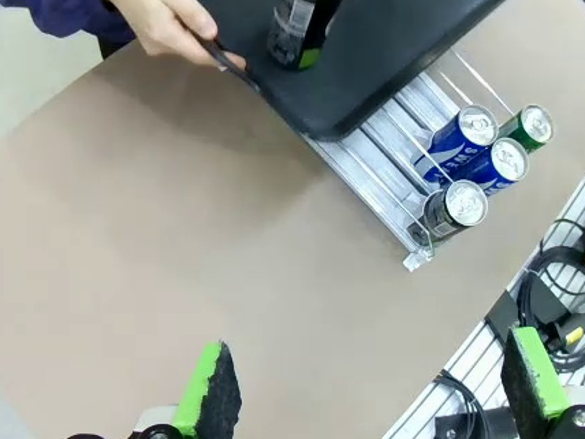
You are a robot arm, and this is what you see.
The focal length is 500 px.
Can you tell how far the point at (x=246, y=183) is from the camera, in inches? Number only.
23.9
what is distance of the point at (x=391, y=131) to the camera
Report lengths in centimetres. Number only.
65.2
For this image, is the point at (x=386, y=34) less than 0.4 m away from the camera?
no
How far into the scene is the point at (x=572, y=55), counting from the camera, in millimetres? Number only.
779
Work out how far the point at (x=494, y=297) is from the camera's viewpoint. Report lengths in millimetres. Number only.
628
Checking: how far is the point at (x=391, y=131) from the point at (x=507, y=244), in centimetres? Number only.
22.9
